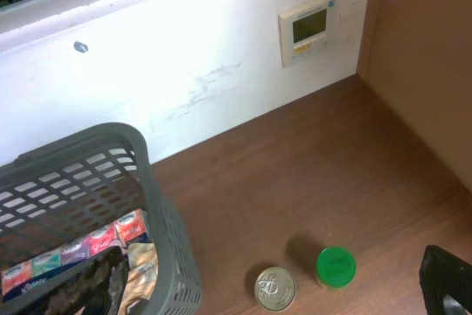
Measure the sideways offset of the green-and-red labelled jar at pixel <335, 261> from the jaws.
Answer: Right by 99 mm
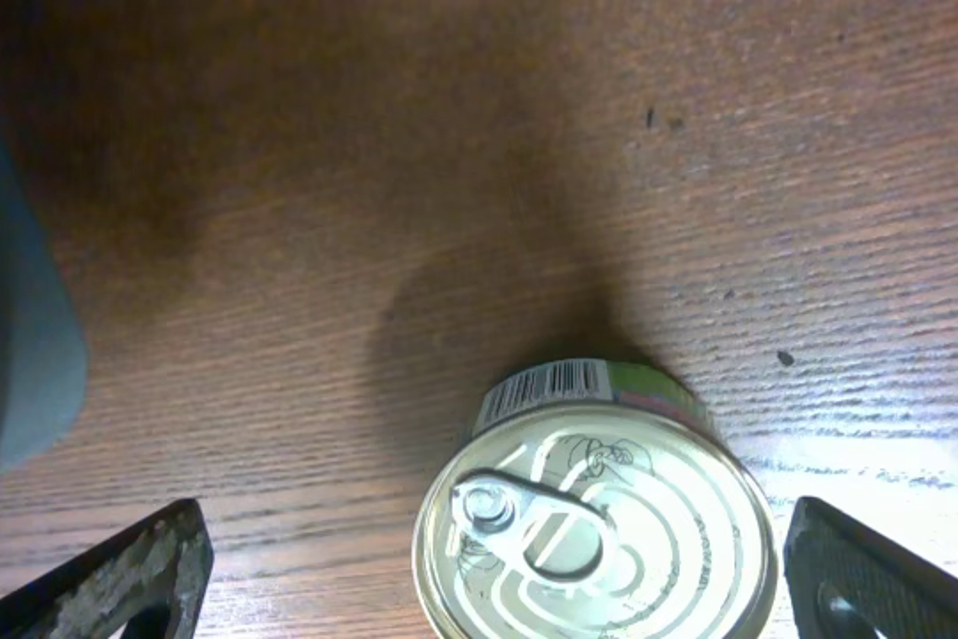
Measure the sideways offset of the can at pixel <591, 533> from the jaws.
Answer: Right by 19 mm
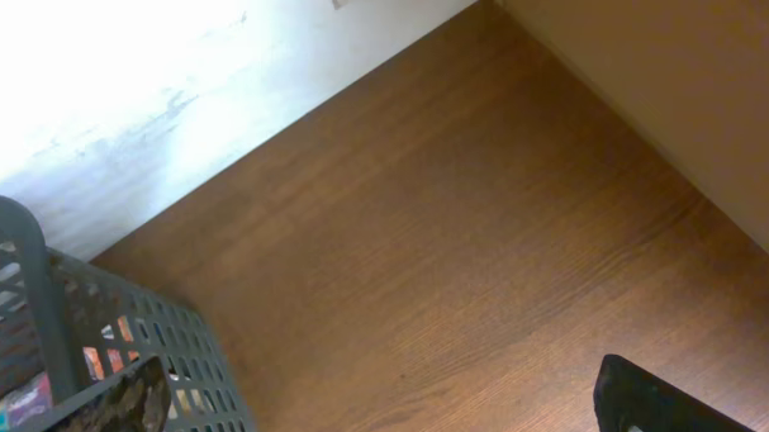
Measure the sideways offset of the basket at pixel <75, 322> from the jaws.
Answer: Left by 218 mm
